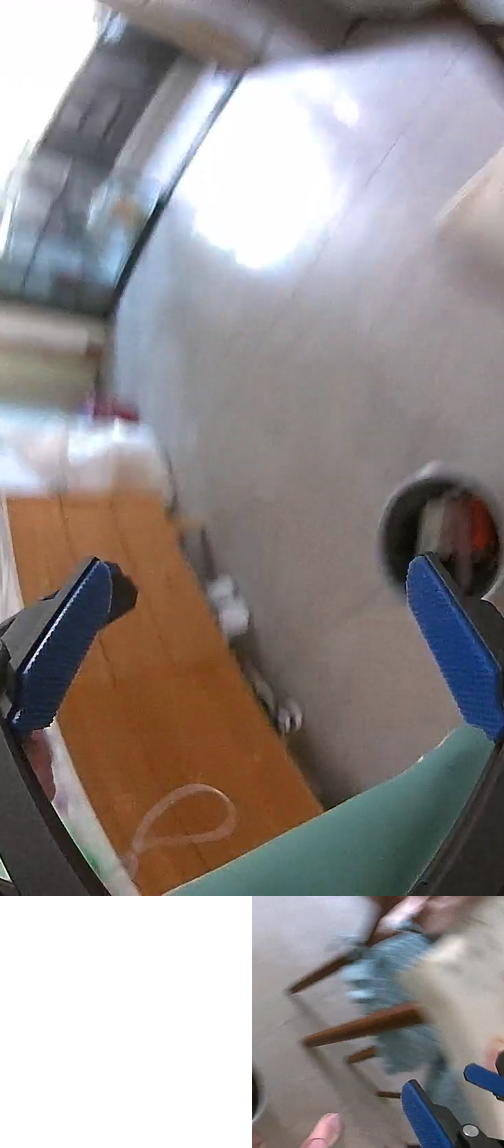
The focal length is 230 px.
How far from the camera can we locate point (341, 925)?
3.778ft

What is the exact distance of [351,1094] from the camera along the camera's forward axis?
0.948 m

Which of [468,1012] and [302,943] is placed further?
[302,943]

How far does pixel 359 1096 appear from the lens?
3.165ft

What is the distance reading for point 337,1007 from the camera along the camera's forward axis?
1.009m

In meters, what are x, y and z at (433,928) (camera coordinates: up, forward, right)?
(0.321, 0.752, 0.208)

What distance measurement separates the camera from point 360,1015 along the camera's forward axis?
1073mm

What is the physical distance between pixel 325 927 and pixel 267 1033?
2.050ft

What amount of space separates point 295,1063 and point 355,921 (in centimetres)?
85.3

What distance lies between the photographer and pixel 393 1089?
3.554ft

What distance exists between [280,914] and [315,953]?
0.269 metres

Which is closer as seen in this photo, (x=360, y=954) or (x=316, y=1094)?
(x=360, y=954)

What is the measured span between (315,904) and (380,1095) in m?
1.029

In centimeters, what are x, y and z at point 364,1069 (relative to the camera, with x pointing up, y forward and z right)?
(-21.0, 101.2, -5.7)

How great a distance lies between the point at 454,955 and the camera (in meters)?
0.328

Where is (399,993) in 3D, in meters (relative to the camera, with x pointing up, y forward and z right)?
(0.074, 0.614, 0.060)

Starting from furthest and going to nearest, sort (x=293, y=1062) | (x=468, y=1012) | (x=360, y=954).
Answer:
(x=293, y=1062), (x=360, y=954), (x=468, y=1012)

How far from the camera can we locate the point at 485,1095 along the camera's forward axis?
0.305m

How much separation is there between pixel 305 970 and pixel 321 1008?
0.608ft

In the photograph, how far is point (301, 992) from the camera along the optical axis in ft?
3.034

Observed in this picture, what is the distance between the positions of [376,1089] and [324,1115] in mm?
275

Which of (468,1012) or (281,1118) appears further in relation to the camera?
(281,1118)

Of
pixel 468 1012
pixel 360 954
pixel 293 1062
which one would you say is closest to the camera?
pixel 468 1012
